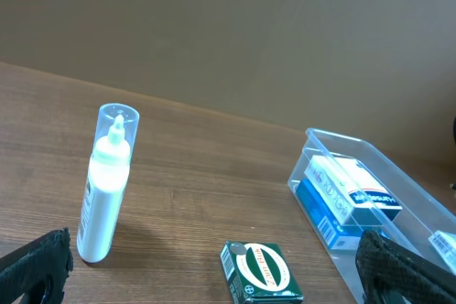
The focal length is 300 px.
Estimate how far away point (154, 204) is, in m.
0.349
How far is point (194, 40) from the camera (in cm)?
55.9
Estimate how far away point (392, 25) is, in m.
0.603
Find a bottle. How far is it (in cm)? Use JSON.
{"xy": [108, 172], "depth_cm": 21.8}
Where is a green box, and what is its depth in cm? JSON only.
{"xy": [258, 276], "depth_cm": 27.7}
